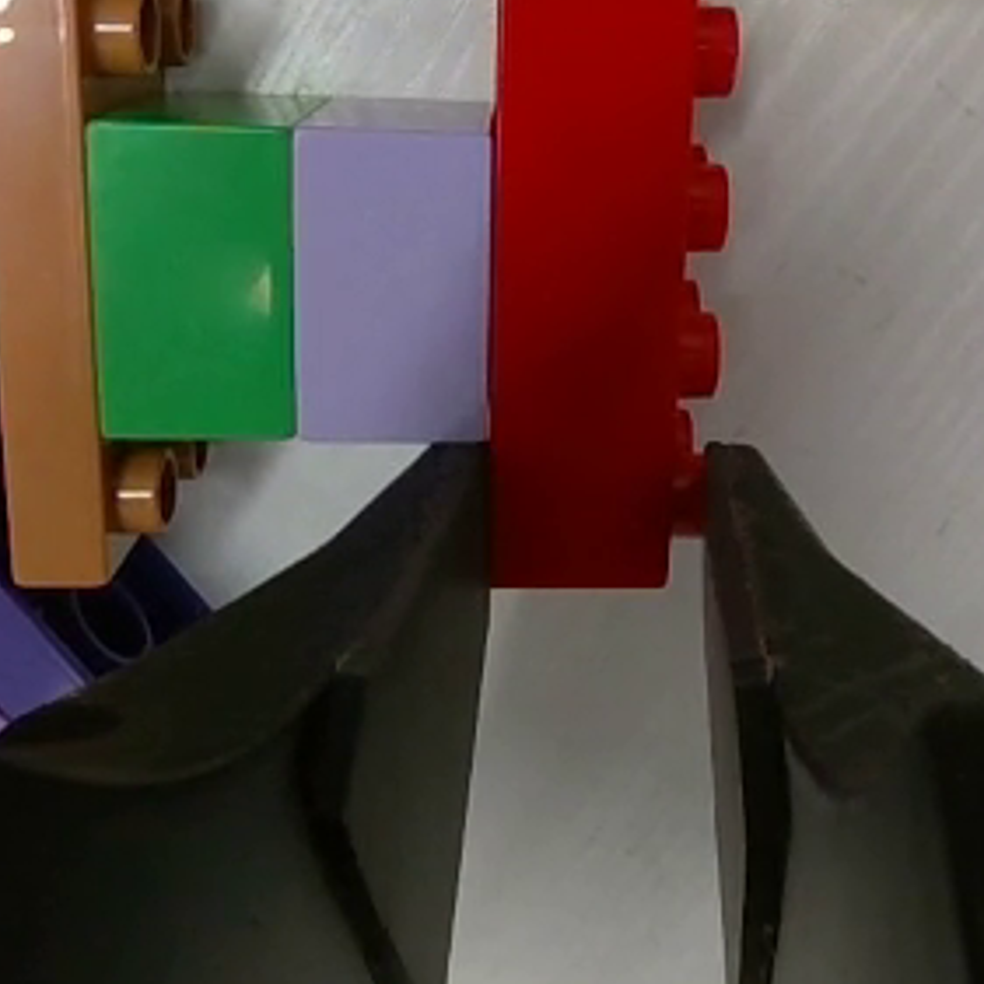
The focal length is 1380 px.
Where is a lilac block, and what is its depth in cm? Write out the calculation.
Pixel: (397, 169)
Edges: (299, 271), (488, 271)
Apparent size = 488 - 299 = 189 px
True size ≈ 1.8 cm
Distance = focal length * true size / apparent size = 1380 * 1.8 / 189 = 13.1 cm
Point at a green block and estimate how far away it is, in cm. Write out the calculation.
Pixel: (194, 246)
Edges: (92, 267), (292, 267)
Apparent size = 292 - 92 = 200 px
True size ≈ 1.9 cm
Distance = focal length * true size / apparent size = 1380 * 1.9 / 200 = 13.1 cm
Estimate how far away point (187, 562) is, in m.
0.174
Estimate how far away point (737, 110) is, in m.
0.165
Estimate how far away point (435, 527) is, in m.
0.117
